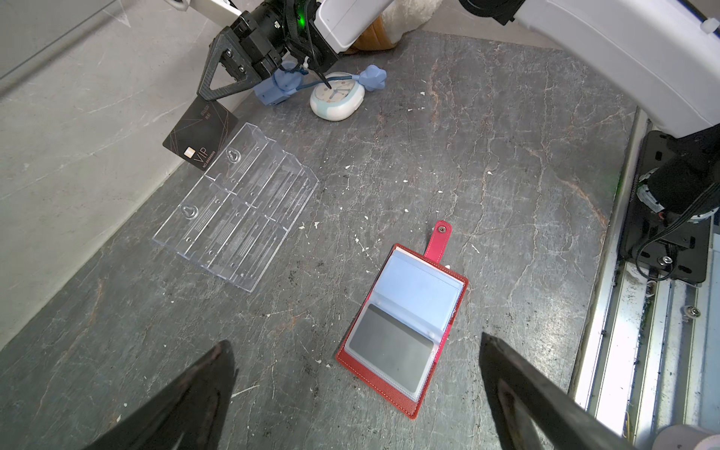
**To give the black credit card marked VIP at (201, 134) more sideways clearance from the dark credit card at (389, 356), which way should the black credit card marked VIP at (201, 134) be slid in the image, right or left?**
Left.

**To avoid crossing, the arm entering from the image's left edge should take which object, the black credit card marked VIP at (201, 134) or the dark credit card at (389, 356)?**
The black credit card marked VIP.

**On a round trip from its current spot to the pale blue page at (418, 286) and back, does the gripper's outbound leg head left in the camera view?**
No.

**If the gripper was sweeping rightward in the camera view to line up with the pale blue page at (418, 286) and stopped now, which describes its error, overshot or stopped short?**
Stopped short.

